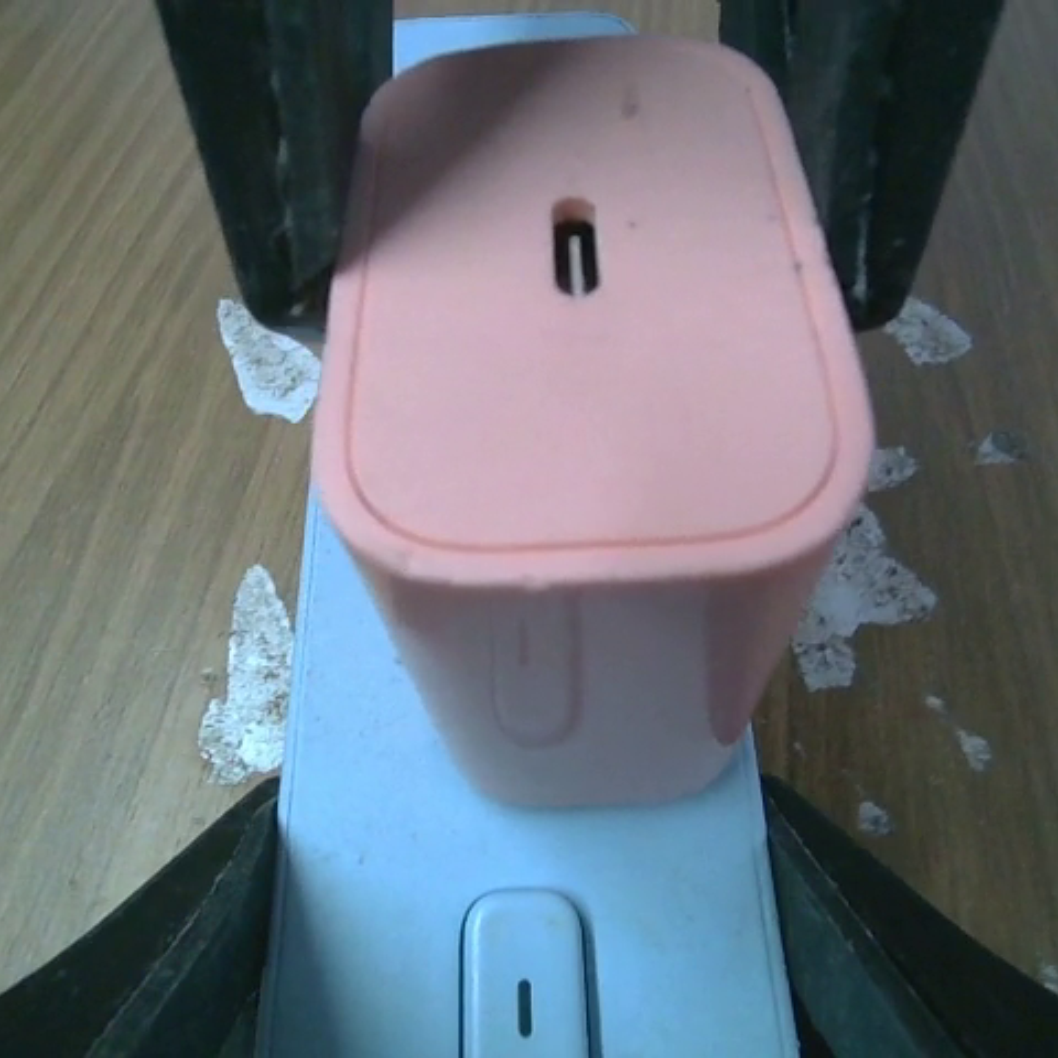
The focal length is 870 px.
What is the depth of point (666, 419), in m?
0.042
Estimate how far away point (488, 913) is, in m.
0.070
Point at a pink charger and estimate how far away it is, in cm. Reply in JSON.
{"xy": [596, 419], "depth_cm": 4.2}
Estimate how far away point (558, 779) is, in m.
0.066
